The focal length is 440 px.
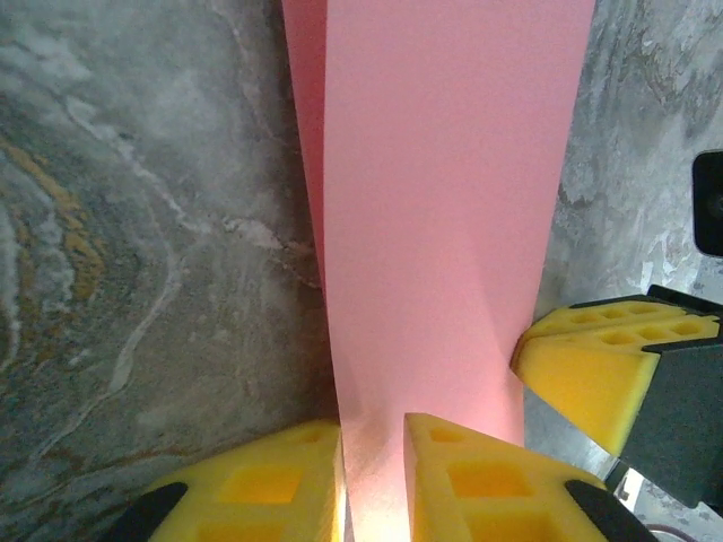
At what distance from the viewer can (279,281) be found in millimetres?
76

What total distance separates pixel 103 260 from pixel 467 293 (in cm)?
8.9

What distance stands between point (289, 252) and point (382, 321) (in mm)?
31

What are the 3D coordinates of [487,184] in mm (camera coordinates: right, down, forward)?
(31, -22, 112)

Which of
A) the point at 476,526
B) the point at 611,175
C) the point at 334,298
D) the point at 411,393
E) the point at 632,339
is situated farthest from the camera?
the point at 611,175

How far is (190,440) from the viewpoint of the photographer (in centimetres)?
7.2

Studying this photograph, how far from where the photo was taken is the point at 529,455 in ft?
0.23

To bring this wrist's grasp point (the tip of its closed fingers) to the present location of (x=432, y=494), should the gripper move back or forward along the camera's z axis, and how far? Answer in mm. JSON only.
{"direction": "back", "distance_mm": 32}

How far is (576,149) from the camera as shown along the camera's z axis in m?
0.15

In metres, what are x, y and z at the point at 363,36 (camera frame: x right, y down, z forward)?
(-0.001, -0.039, 0.073)

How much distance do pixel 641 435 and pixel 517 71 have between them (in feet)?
0.37

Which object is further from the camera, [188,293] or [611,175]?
[611,175]

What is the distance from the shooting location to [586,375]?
0.454ft

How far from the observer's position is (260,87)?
64mm

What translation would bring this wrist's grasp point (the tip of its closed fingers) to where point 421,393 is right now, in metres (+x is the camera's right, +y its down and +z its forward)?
(0.013, -0.003, 0.025)

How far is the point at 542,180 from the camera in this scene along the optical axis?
0.444ft

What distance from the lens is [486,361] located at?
14.1cm

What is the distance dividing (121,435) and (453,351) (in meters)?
0.09

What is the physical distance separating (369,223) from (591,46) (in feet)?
0.34

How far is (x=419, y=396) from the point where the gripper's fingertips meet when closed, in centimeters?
2.7

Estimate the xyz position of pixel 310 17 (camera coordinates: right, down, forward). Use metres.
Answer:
(-0.008, -0.038, 0.065)

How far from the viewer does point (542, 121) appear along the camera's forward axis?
0.12m

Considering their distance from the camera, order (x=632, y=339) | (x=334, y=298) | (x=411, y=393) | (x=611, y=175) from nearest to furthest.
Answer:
(x=334, y=298)
(x=411, y=393)
(x=632, y=339)
(x=611, y=175)

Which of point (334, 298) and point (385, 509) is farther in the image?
point (385, 509)

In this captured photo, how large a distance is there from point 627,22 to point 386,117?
123 millimetres

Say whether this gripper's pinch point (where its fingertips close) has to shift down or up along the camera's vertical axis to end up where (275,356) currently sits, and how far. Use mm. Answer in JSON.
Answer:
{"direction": "up", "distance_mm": 20}
